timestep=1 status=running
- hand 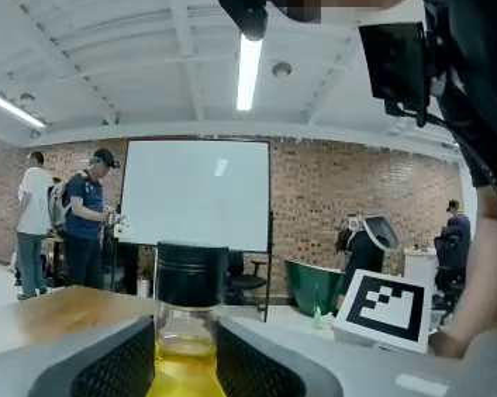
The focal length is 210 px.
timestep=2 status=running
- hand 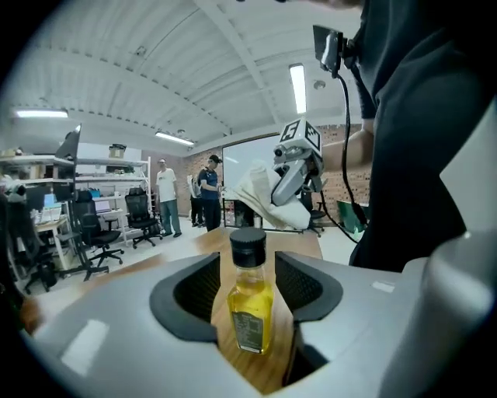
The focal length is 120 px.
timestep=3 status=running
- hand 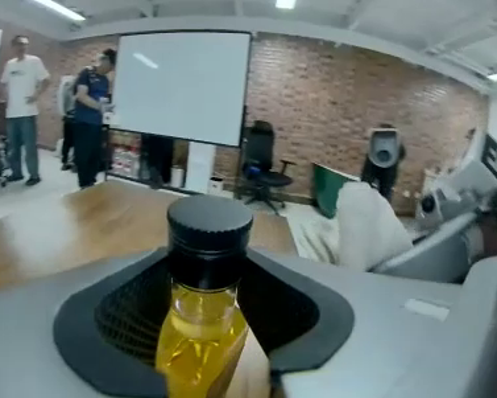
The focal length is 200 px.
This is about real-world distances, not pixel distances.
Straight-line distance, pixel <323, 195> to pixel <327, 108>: 1.26 m.
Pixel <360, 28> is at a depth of 2.34 m.
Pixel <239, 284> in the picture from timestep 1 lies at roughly 2.10 m from the camera.
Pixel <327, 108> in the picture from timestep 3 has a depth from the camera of 2.71 m.
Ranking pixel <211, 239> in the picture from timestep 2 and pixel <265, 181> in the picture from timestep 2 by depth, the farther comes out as pixel <211, 239> in the picture from timestep 2.
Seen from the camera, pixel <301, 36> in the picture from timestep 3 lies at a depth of 2.38 m.
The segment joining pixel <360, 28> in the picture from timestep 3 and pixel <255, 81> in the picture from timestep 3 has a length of 2.00 m.
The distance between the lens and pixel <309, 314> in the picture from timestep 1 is 2.41 m.
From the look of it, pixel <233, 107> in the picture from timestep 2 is 2.38 m from the camera.
